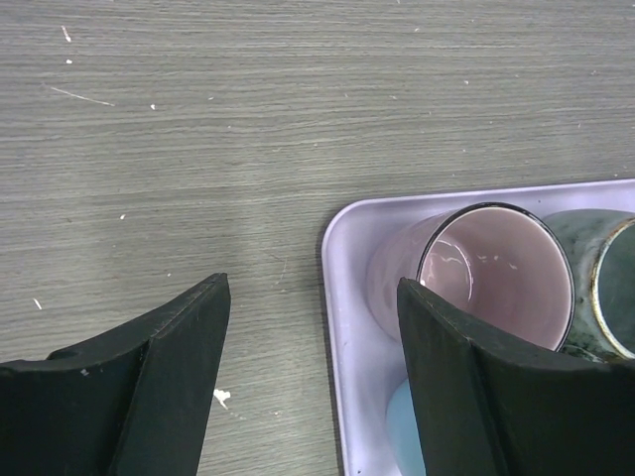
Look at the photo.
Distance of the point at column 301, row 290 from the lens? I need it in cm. Its depth is about 25.8 centimeters.
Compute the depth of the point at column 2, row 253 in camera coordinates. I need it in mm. Somewhere near 225 millimeters.
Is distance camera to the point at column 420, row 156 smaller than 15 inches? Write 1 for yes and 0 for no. 1
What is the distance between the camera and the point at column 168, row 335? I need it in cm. Roughly 8.9 centimeters from the viewpoint.
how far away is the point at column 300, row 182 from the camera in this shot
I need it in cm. Looks like 26.2 centimeters.
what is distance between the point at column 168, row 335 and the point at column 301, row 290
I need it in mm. That's roughly 172 millimeters.
